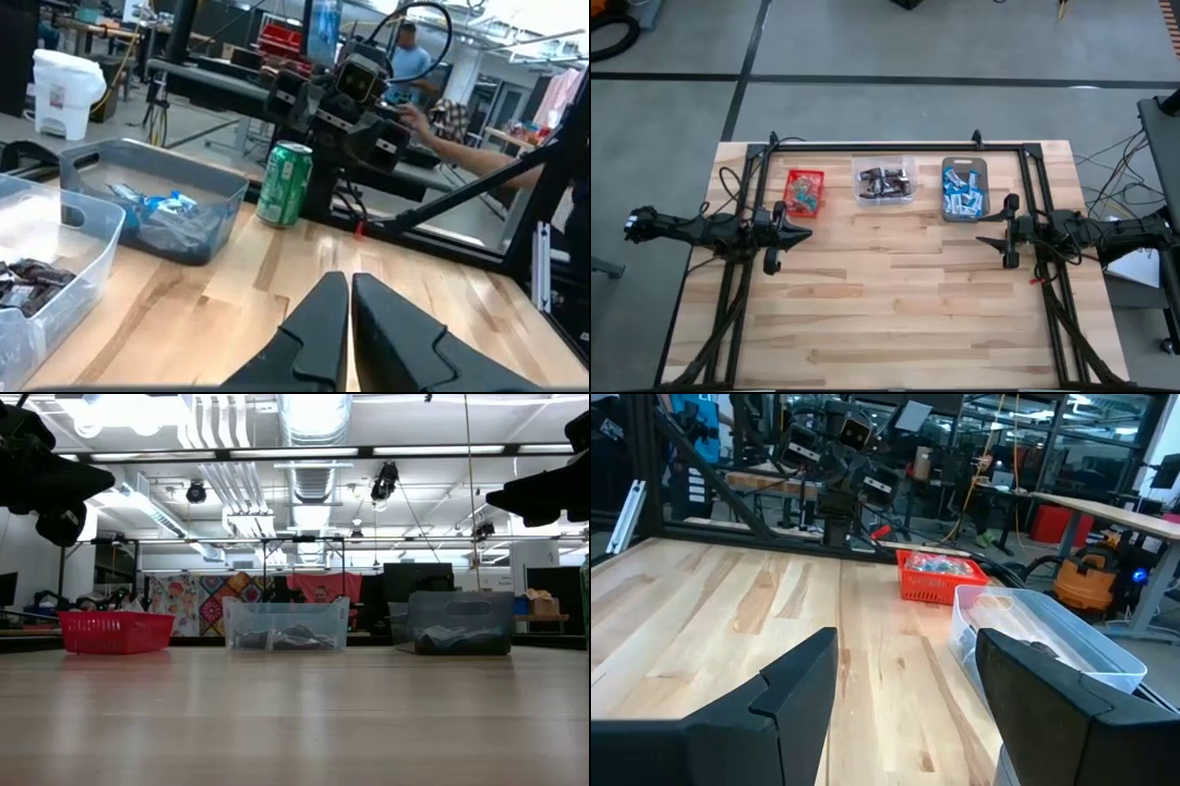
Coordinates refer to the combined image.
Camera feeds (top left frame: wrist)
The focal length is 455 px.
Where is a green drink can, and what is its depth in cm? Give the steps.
Location: (283, 185)
Opposite edges: (275, 226), (295, 143)
Apparent size = sqrt((295 - 275)**2 + (226 - 143)**2) = 85 px
Real size ~ 12.6 cm
Distance = focal length * real size / apparent size = 455 * 12.6 / 85 = 67.4 cm
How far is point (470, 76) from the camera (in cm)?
424.2
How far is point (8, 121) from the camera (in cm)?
356.4
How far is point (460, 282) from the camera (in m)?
0.68
